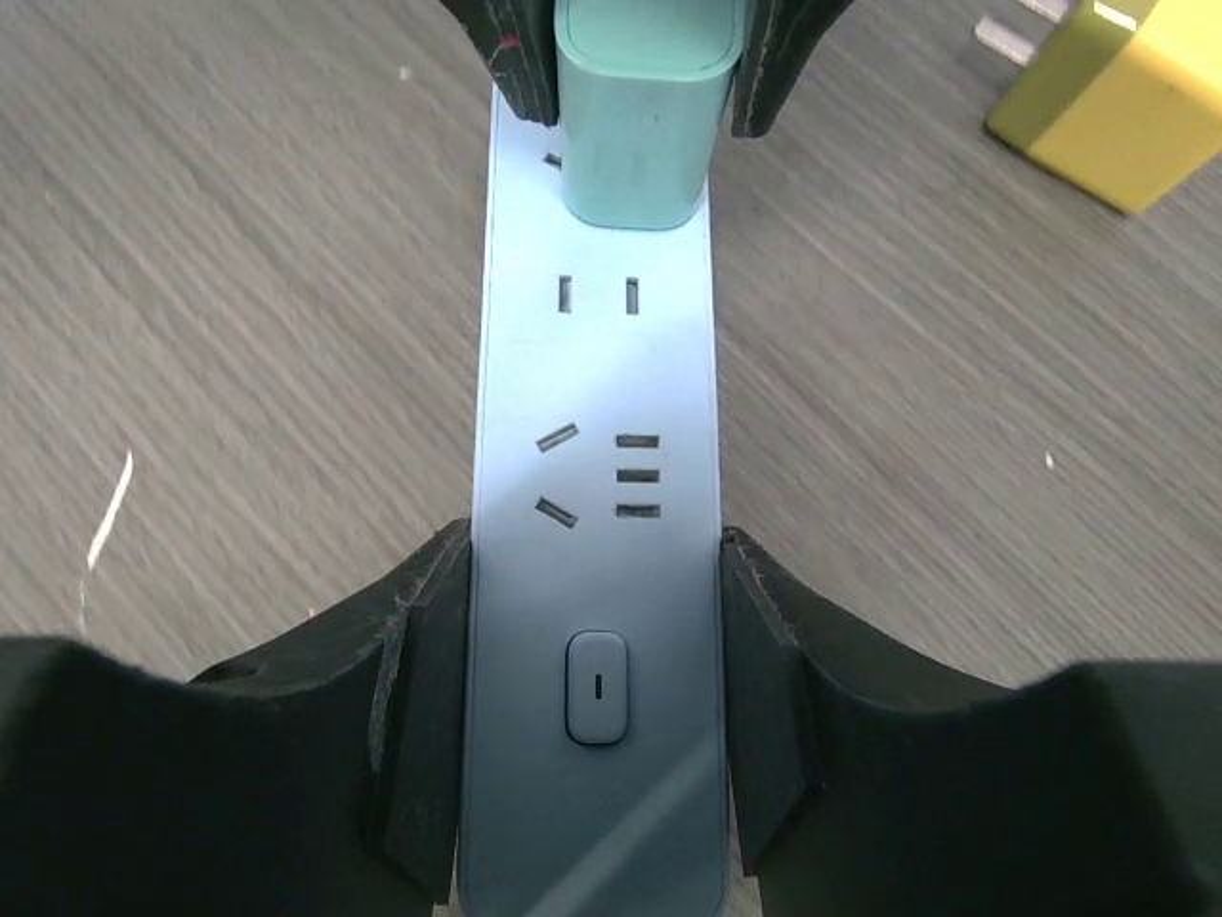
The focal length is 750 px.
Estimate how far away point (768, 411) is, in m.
0.168
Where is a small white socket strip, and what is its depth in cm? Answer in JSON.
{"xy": [596, 797], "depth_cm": 11.7}
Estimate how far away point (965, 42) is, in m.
0.201
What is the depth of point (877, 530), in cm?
16.2
